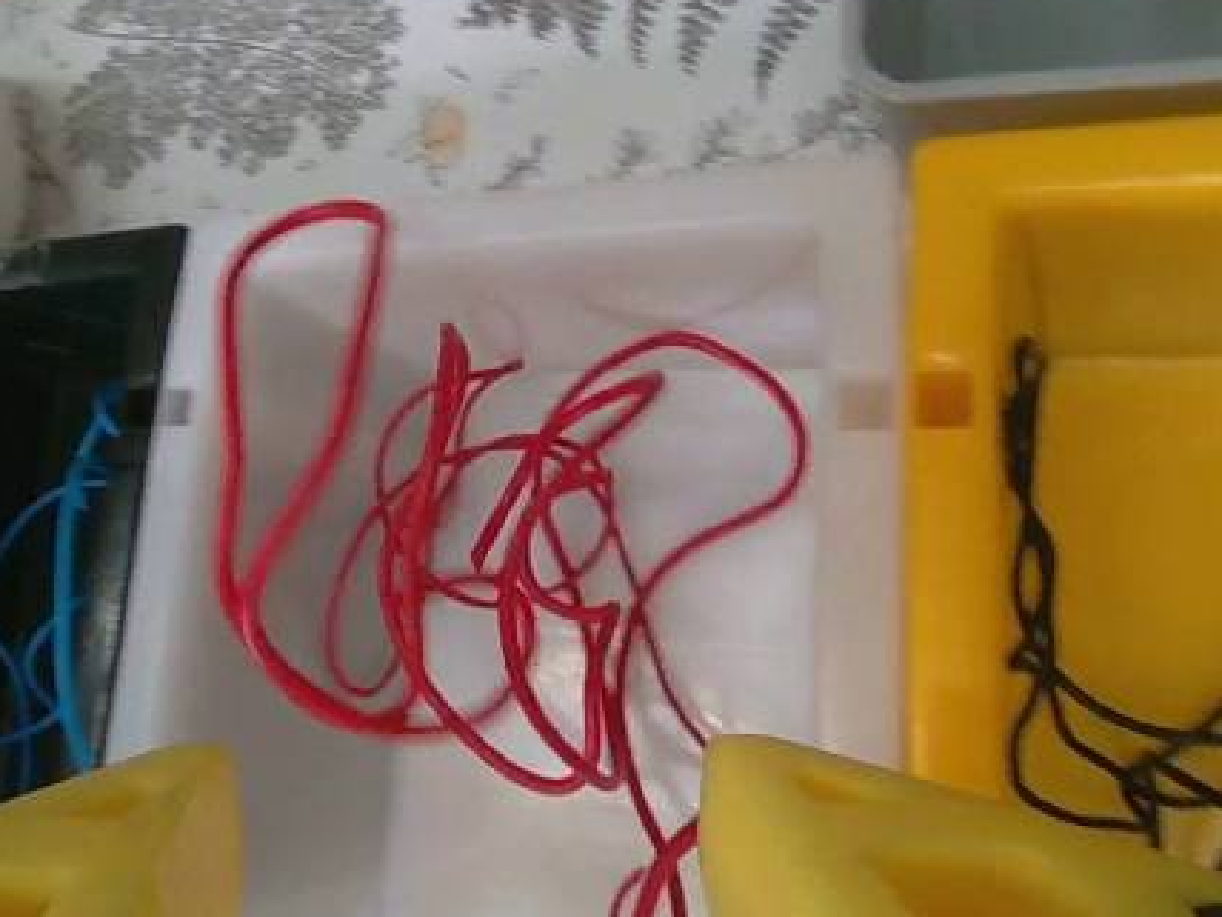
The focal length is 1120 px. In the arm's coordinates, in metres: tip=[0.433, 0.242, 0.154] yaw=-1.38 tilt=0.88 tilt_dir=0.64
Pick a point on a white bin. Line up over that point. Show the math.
White bin: at (426, 898)
Where the gripper would land: (800, 760)
Offset right in the image ≈ -0.078 m
Offset up in the image ≈ -0.027 m
Image right, in the arm's axes = (cos(yaw), sin(yaw)) = (cos(-1.38), sin(-1.38)) = (0.190, -0.982)
Image up, in the arm's axes = (-sin(yaw), cos(yaw)) = (0.982, 0.190)
Move = offset right × image right + offset up × image up = -0.078 × (0.190, -0.982) + (-0.027) × (0.982, 0.190) = (-0.041, 0.071) m
Target = tip + move = (0.433, 0.242) + (-0.041, 0.071) = (0.392, 0.313) m
Length of the move = √((-0.041)² + 0.071²) = 0.082 m
Lined up before the move (within 0.02 m)? 0.082 ≥ 0.02, so no
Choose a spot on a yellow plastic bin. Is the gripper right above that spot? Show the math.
Yellow plastic bin: at (1174, 261)
Where the gripper would land: (800, 760)
Offset right in the image ≈ 0.068 m
Offset up in the image ≈ 0.062 m
Image right, in the arm's axes = (cos(yaw), sin(yaw)) = (cos(-1.38), sin(-1.38)) = (0.190, -0.982)
Image up, in the arm's axes = (-sin(yaw), cos(yaw)) = (0.982, 0.190)
Move = offset right × image right + offset up × image up = 0.068 × (0.190, -0.982) + 0.062 × (0.982, 0.190) = (0.074, -0.055) m
Target = tip + move = (0.433, 0.242) + (0.074, -0.055) = (0.507, 0.187) m
Length of the move = √(0.074² + (-0.055)²) = 0.092 m
Lined up (within 0.02 m)? 0.092 ≥ 0.02, so no
